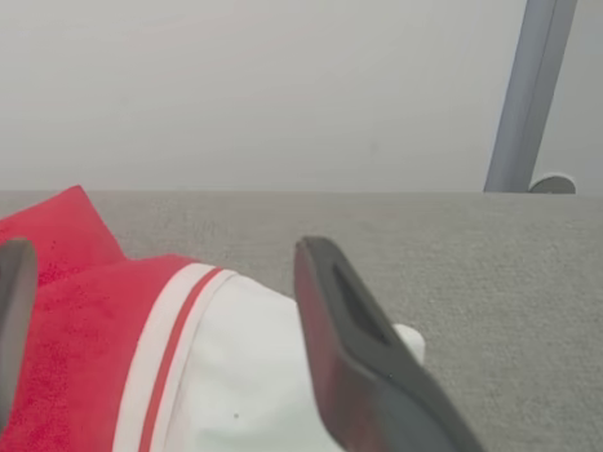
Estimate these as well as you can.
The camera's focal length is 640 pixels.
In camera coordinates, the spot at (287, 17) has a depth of 0.54 metres.
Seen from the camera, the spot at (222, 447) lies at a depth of 0.22 metres.
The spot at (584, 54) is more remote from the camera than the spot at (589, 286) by 0.26 metres.
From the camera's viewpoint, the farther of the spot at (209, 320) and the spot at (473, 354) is the spot at (473, 354).
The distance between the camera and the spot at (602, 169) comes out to 0.69 metres.
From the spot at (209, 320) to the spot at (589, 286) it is 0.21 metres.
